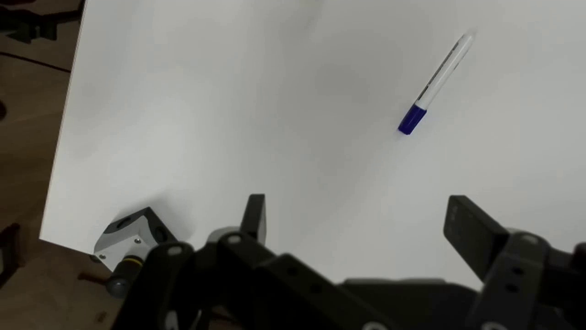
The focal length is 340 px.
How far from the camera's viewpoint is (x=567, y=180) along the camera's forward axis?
0.503 m

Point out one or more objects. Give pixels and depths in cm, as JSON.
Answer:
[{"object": "pen", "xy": [436, 82], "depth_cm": 41.6}]

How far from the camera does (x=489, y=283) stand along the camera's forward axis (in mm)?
88

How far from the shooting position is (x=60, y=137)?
43.6 centimetres

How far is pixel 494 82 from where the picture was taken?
423 mm

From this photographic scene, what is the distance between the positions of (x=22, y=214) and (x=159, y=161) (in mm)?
1285

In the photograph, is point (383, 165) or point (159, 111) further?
point (383, 165)

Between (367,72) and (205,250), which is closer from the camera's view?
(205,250)

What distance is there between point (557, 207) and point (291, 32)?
0.489m

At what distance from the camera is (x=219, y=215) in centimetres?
50.3

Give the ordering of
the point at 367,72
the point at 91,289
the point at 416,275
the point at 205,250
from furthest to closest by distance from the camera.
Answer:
1. the point at 91,289
2. the point at 416,275
3. the point at 367,72
4. the point at 205,250

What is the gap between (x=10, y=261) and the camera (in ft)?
4.579

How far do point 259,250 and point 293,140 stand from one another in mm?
344

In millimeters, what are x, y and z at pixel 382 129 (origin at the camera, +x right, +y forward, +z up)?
(115, 446, 49)

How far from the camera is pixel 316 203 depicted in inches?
19.61

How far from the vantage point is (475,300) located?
8.0cm

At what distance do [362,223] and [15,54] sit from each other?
48.13 inches

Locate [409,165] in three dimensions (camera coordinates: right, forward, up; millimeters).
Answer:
(161, 474, 2)
